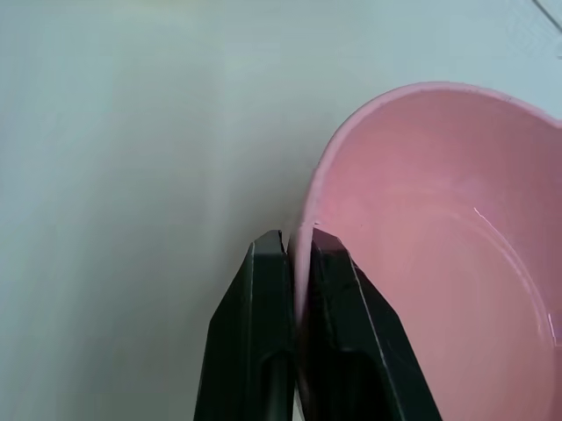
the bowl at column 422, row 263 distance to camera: 13.5 centimetres
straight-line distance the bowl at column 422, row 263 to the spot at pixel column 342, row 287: 8.2 centimetres
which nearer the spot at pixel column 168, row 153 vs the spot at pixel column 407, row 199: the spot at pixel column 407, row 199
